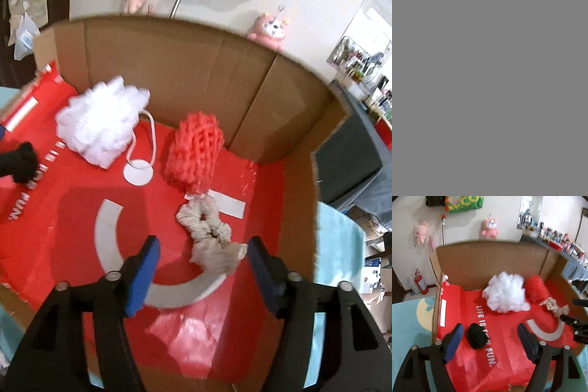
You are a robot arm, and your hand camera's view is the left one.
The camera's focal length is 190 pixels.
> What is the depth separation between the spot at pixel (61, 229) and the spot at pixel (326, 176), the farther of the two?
about 44.9 centimeters
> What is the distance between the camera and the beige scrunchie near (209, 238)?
about 14.8 centimeters
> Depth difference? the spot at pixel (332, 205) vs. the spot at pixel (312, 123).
about 35.0 centimeters
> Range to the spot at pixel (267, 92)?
about 14.8 centimeters
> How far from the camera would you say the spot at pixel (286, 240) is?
about 14.6 centimeters
